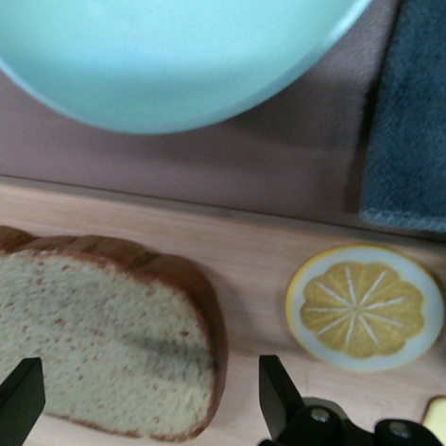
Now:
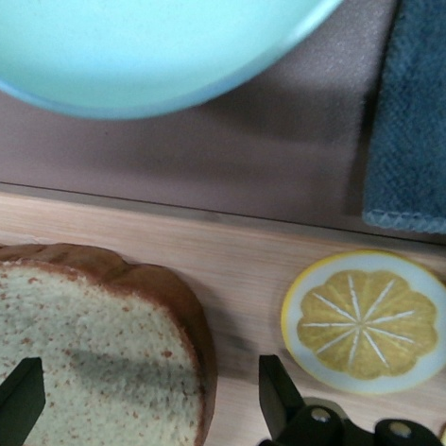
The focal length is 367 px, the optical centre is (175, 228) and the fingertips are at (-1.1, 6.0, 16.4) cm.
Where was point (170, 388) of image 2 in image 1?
[186, 364]
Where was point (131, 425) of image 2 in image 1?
[151, 396]
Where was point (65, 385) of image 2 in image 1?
[93, 360]
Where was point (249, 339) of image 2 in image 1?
[257, 322]
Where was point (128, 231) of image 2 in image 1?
[151, 225]
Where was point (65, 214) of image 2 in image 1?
[94, 209]
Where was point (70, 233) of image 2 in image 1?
[98, 226]
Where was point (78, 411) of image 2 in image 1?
[104, 383]
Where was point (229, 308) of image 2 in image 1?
[239, 294]
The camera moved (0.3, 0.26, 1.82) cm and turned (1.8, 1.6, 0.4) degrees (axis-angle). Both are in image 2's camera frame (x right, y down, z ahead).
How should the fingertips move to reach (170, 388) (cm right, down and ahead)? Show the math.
Same point in image 1: (186, 364)
Lens distortion: small, but the parallax is too slight for a reliable depth
Estimated depth: about 14.7 cm
Right of the camera = (x - centre x) * depth / focal length = (170 - 175) * 14.7 / 367 = -0.2 cm
Down from the camera = (y - centre y) * depth / focal length = (388 - 228) * 14.7 / 367 = 6.4 cm
From the fingertips = (right, down, depth) - fingertips = (-0.2, 6.4, 14.7) - (-1.1, 6.0, 16.4) = (0.9, 0.4, -1.7) cm
Between the fingers? yes
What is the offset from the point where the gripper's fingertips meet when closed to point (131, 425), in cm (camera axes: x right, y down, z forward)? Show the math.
Same point in image 1: (151, 396)
Lens distortion: small
Corrected for the turn = (151, 396) rotated by (-1.8, -1.6, -0.4) degrees = (141, 411)
Disparity in y = 411 - 425 = -14 px
Pixels from centre = 411 - 228 = 183 px
Depth = (focal length * move down - pixels from centre * move ahead) / disparity = (367 * 0.26 - 183 * 1.82) / (-14) = (95.42 - 333.06) / (-14) = -237.64 / (-14) = 17.0 cm
Right of the camera = (x - centre x) * depth / focal length = (131 - 175) * 17.0 / 367 = -2.0 cm
Down from the camera = (y - centre y) * depth / focal length = (425 - 228) * 17.0 / 367 = 9.1 cm
From the fingertips = (right, down, depth) - fingertips = (-2.0, 9.1, 17.0) - (-1.1, 6.0, 16.4) = (-0.9, 3.1, 0.6) cm
Between the fingers? no
